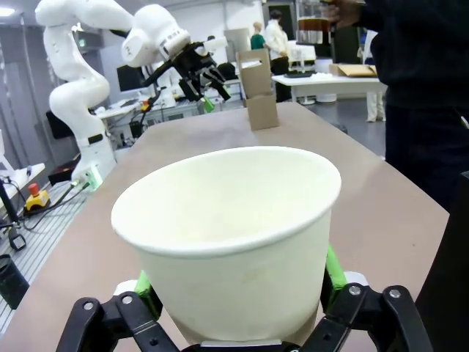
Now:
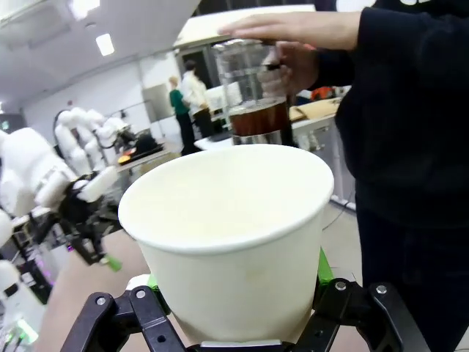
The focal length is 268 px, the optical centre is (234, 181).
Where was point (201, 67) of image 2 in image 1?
[286, 19]
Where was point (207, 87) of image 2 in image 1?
[289, 38]
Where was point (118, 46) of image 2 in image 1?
out of view
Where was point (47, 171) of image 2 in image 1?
[172, 33]
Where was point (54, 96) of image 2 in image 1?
hidden
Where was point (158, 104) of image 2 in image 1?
[238, 45]
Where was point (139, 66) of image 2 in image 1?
[225, 8]
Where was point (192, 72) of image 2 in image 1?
[276, 21]
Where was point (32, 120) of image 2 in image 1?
[110, 42]
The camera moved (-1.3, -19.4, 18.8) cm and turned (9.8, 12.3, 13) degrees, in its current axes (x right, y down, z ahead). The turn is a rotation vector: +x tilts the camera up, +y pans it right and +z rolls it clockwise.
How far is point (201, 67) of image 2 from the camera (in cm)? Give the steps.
Match in image 1: (286, 19)
Lens distortion: too large to triangulate
Depth ≈ 609.4 cm
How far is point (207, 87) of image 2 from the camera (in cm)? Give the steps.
Match in image 1: (289, 38)
Lens distortion: too large to triangulate
Depth ≈ 628.1 cm
